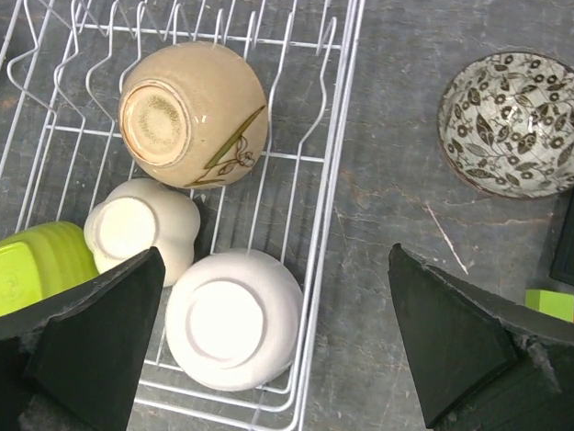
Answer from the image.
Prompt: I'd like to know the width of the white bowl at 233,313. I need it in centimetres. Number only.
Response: 9.5

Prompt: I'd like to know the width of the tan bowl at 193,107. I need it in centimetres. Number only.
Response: 10.5

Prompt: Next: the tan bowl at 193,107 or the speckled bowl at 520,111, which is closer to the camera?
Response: tan bowl

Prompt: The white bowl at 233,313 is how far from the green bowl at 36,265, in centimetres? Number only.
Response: 16.1

